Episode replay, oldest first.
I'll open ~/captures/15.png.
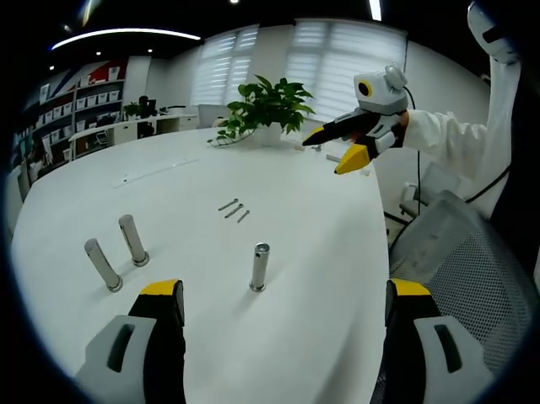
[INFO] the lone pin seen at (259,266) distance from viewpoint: 0.164 meters.
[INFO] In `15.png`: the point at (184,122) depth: 2.535 meters.
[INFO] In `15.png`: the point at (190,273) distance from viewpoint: 0.181 meters.
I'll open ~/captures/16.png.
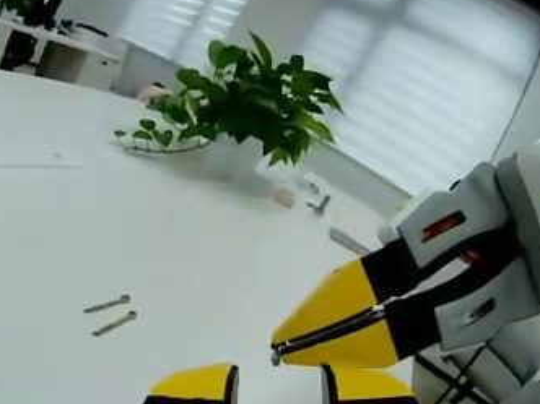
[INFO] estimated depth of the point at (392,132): 2.293 meters.
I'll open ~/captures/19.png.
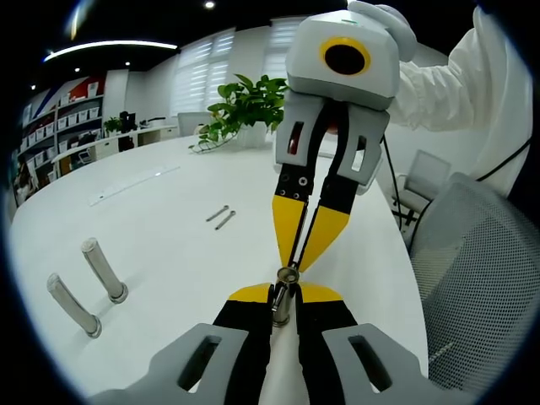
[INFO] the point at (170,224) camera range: 0.221 meters.
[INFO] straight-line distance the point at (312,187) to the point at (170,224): 0.212 meters.
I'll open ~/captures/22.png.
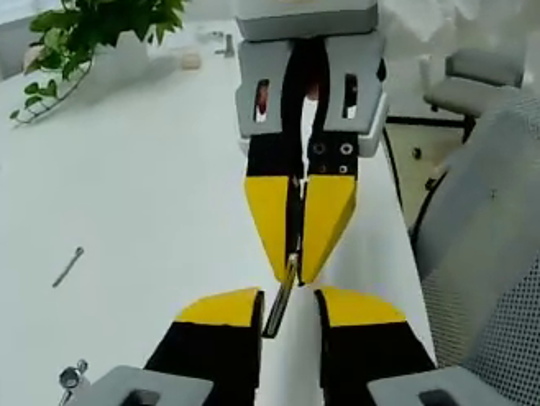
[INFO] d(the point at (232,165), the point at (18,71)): 1.463 meters.
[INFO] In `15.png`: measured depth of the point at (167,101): 3.617 meters.
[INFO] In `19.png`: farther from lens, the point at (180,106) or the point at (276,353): The point at (180,106).
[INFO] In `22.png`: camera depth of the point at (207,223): 0.339 meters.
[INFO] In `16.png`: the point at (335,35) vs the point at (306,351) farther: The point at (335,35).
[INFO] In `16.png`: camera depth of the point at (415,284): 0.135 meters.
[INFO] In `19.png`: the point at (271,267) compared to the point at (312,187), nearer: The point at (312,187).
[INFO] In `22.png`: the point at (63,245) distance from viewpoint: 0.305 meters.
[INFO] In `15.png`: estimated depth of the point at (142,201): 0.273 meters.
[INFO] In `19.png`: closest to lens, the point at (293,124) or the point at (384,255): The point at (293,124).
